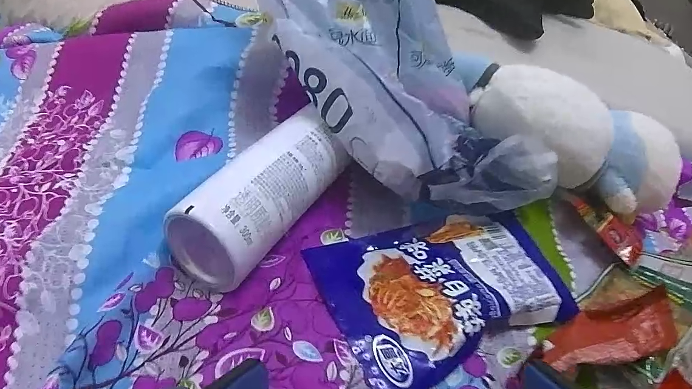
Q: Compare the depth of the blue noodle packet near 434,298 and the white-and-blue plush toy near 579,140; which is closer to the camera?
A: That would be the blue noodle packet.
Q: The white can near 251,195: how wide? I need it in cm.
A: It measures about 5.5 centimetres.
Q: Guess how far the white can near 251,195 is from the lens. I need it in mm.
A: Roughly 248 millimetres.
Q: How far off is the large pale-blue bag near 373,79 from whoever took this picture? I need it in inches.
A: I'd estimate 10.7 inches.
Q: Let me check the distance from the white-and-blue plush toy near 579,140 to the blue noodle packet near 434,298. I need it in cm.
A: Close to 19.9 centimetres.
